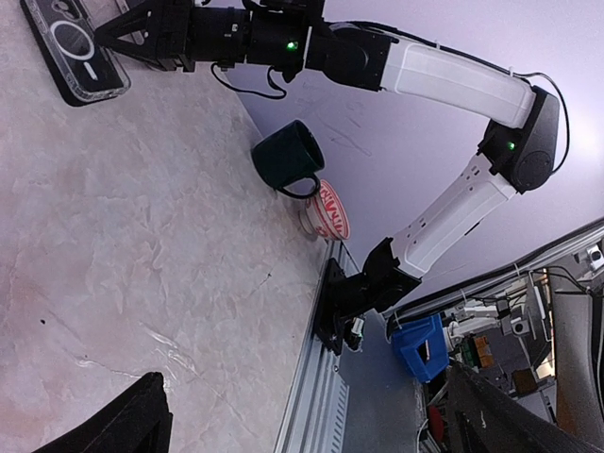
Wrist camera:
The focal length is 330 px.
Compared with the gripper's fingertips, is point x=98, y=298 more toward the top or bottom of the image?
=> Point x=98, y=298 is closer to the top edge than the gripper's fingertips.
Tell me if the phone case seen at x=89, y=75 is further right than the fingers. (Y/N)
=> N
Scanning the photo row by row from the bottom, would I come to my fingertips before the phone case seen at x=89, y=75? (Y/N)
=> Y.
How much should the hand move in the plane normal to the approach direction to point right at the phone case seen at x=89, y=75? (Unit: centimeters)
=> It's 19.4 cm to the left and 10.6 cm up in the gripper's frame.
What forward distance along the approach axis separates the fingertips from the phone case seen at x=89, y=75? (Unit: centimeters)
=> Estimated 21.2 cm.
